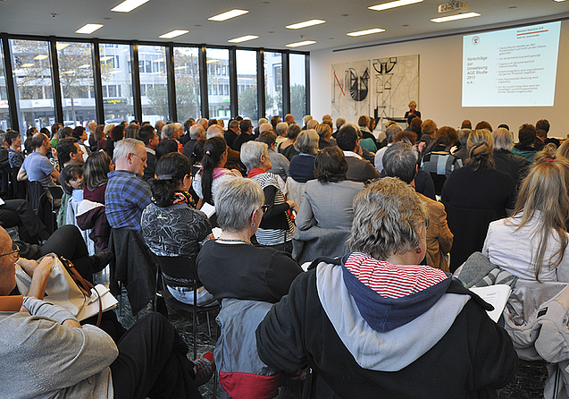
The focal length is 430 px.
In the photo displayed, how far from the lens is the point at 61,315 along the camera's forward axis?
1.77 meters

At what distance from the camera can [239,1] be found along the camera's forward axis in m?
7.29

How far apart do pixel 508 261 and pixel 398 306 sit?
1.47 metres

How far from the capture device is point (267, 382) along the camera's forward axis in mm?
1839

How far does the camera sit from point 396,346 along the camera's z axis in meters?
1.18

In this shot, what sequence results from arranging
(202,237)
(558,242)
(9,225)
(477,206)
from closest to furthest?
(558,242) → (202,237) → (477,206) → (9,225)

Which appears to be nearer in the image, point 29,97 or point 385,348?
point 385,348

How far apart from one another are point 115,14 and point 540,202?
811cm

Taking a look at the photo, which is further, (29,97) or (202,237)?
(29,97)

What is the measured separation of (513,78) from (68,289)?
11228 mm

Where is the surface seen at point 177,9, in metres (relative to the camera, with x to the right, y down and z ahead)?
(-1.93, -3.41, 7.77)

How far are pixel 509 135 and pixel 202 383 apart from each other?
3.79 m

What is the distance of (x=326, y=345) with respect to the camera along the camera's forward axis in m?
1.32

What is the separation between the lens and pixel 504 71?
10.7 meters

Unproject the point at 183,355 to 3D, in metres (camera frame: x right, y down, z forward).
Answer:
(-0.53, 0.82, 2.27)

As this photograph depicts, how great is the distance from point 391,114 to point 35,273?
40.3 feet

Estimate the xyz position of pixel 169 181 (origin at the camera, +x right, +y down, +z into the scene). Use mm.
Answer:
(-782, -124, 2935)

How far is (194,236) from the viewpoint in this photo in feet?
9.01

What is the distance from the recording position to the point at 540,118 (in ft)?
33.3

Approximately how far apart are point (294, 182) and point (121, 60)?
9.16m

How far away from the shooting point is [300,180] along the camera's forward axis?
4231 millimetres

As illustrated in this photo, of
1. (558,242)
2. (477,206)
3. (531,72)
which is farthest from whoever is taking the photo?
(531,72)

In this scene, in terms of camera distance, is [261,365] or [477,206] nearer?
[261,365]
